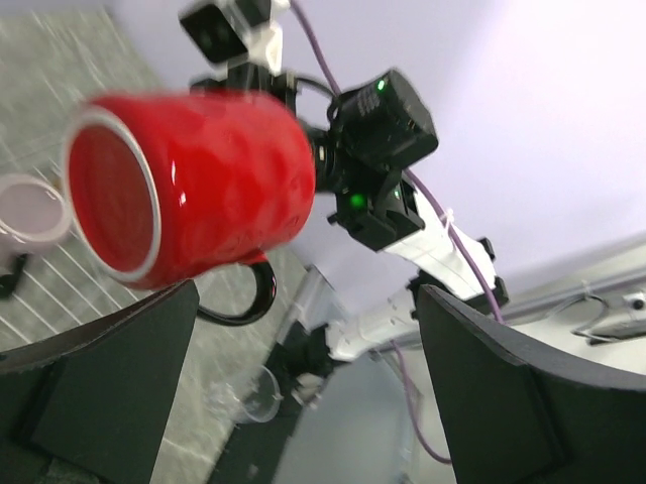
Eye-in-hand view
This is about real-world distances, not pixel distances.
[request] Between pixel column 251, row 188 and pixel column 190, row 20, what's the distance? No need to be exact.
[reply] 7 in
[request] camera distance: pixel column 492, row 29 less than pixel column 251, row 188? Return a boolean.
[reply] false
[request] How far away does pixel column 624, row 71 sit from the point where this was shot? No need to be exact.
[reply] 26 in
[request] Is it the case that pixel column 190, row 20 is closer to the camera than pixel column 297, row 304? Return a boolean.
[reply] true
[request] In this picture, how far from the camera is pixel column 536, row 62? No need to be exact.
[reply] 27 in
[request] What is the distance between the camera and pixel column 617, row 108? No need to be exact.
[reply] 27 in
[request] I'm wondering how far pixel column 297, row 304 is from pixel column 617, row 108. No need to be exact.
[reply] 29 in
